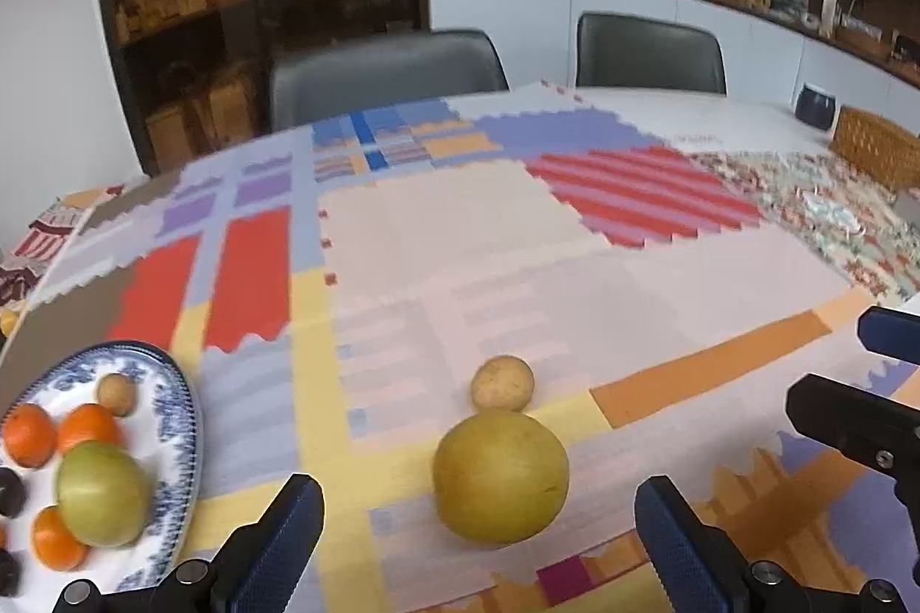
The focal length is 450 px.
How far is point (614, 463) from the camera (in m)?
0.19
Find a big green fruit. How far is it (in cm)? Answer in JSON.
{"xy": [101, 489], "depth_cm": 13.2}
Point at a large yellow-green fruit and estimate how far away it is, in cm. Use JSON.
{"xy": [498, 469], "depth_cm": 14.1}
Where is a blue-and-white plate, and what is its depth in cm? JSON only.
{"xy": [163, 432], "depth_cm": 19.0}
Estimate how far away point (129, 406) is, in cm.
20.0
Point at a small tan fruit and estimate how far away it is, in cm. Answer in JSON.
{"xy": [503, 382], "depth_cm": 19.3}
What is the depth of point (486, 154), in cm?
42.3
